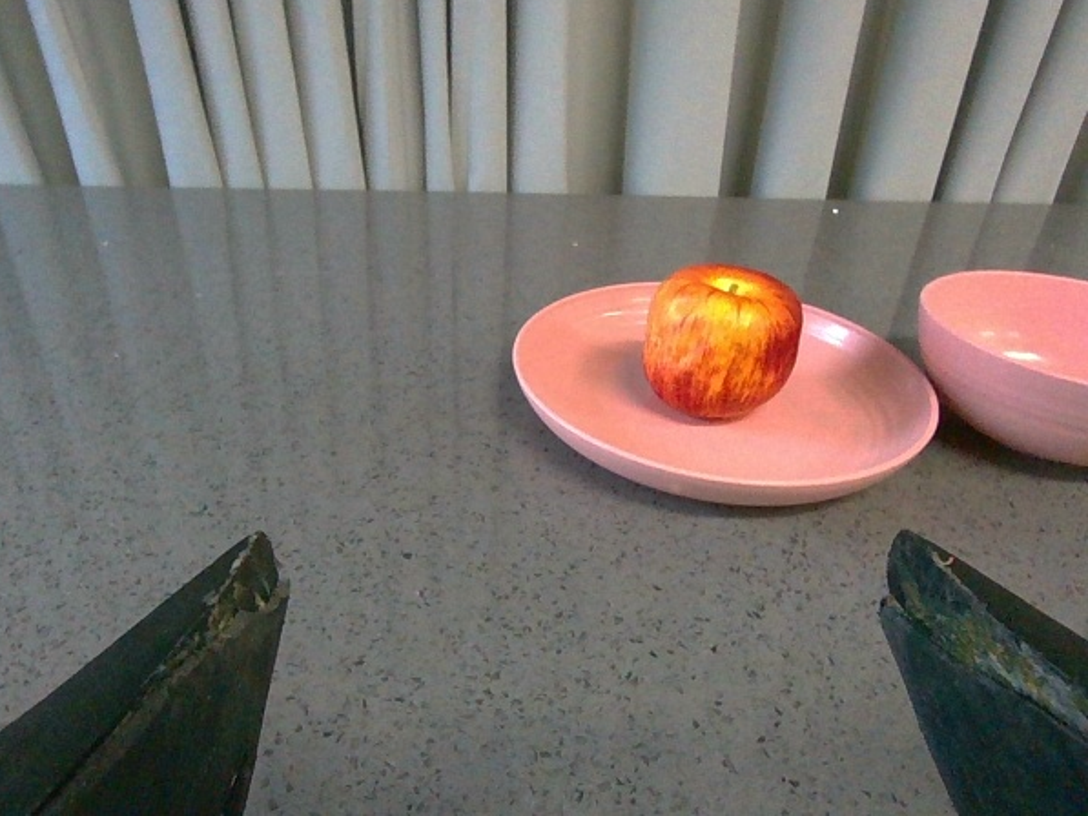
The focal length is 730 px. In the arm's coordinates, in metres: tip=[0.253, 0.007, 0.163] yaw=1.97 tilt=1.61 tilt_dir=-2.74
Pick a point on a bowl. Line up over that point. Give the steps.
Bowl: pixel (1001, 332)
Where the gripper would land: below the picture
Gap right in the picture ≈ 0.263 m
Gap up in the picture ≈ 0.278 m
Picture right, in the arm's axes = (cos(yaw), sin(yaw)) = (cos(1.97), sin(1.97)) = (-0.389, 0.921)
Picture up, in the arm's axes = (-sin(yaw), cos(yaw)) = (-0.921, -0.389)
Move = gap right * picture right + gap up * picture up = 0.263 * (-0.389, 0.921) + 0.278 * (-0.921, -0.389) = (-0.358, 0.134) m
Target = tip + move = (0.253, 0.007) + (-0.358, 0.134) = (-0.105, 0.141) m
Distance to move = sqrt((-0.358)^2 + 0.134^2) = 0.382 m
Lined up before the move (within 0.02 m)? 0.382 >= 0.02, so no
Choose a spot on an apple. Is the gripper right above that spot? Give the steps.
Apple: pixel (720, 343)
Where the gripper would land: below the picture
Gap right in the picture ≈ 0.085 m
Gap up in the picture ≈ 0.201 m
Picture right, in the arm's axes = (cos(yaw), sin(yaw)) = (cos(1.97), sin(1.97)) = (-0.389, 0.921)
Picture up, in the arm's axes = (-sin(yaw), cos(yaw)) = (-0.921, -0.389)
Move = gap right * picture right + gap up * picture up = 0.085 * (-0.389, 0.921) + 0.201 * (-0.921, -0.389) = (-0.218, 0.000) m
Target = tip + move = (0.253, 0.007) + (-0.218, 0.000) = (0.035, 0.007) m
Distance to move = sqrt((-0.218)^2 + 0.000^2) = 0.218 m
Lined up (within 0.02 m)? 0.218 >= 0.02, so no
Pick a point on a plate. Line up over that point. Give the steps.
Plate: pixel (851, 419)
Where the gripper would land: below the picture
Gap right in the picture ≈ 0.160 m
Gap up in the picture ≈ 0.218 m
Picture right, in the arm's axes = (cos(yaw), sin(yaw)) = (cos(1.97), sin(1.97)) = (-0.389, 0.921)
Picture up, in the arm's axes = (-sin(yaw), cos(yaw)) = (-0.921, -0.389)
Move = gap right * picture right + gap up * picture up = 0.160 * (-0.389, 0.921) + 0.218 * (-0.921, -0.389) = (-0.263, 0.063) m
Target = tip + move = (0.253, 0.007) + (-0.263, 0.063) = (-0.010, 0.070) m
Distance to move = sqrt((-0.263)^2 + 0.063^2) = 0.270 m
Lined up before the move (within 0.02 m)? 0.270 >= 0.02, so no
